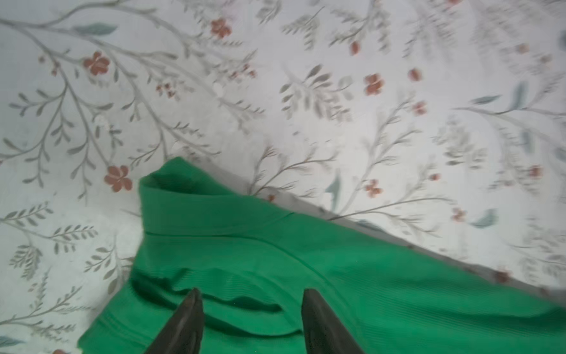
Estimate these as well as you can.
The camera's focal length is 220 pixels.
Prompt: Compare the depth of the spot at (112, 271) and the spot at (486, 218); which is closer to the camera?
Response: The spot at (112, 271).

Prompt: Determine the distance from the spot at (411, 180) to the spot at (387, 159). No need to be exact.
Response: 28 mm.

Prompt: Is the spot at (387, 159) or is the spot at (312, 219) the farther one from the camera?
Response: The spot at (387, 159).

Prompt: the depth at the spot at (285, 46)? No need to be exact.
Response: 170 mm.

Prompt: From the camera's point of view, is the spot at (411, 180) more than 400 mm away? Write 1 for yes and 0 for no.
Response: 0

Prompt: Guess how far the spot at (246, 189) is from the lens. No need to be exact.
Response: 162 mm.

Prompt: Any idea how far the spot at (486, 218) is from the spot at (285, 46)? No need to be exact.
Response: 224 mm.

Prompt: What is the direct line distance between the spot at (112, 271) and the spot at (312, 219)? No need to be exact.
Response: 147 mm.

